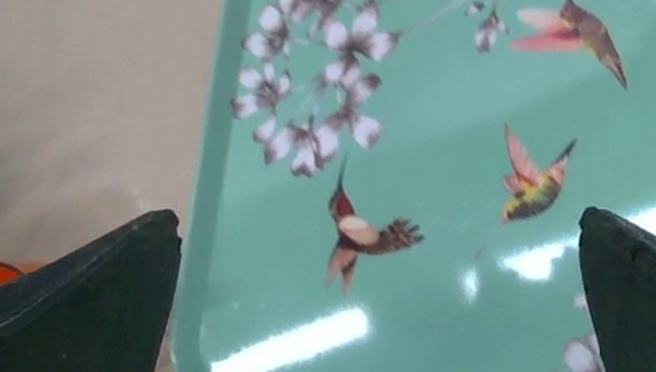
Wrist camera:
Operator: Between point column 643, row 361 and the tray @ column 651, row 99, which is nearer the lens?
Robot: Point column 643, row 361.
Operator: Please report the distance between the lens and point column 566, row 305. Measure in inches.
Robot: 14.3 inches.
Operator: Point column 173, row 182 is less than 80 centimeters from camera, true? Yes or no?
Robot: Yes.
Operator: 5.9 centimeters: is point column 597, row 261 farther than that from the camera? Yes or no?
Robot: Yes.
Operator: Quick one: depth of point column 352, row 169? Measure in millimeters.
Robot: 412 millimeters.
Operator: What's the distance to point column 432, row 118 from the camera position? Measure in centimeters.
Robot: 39.9 centimeters.
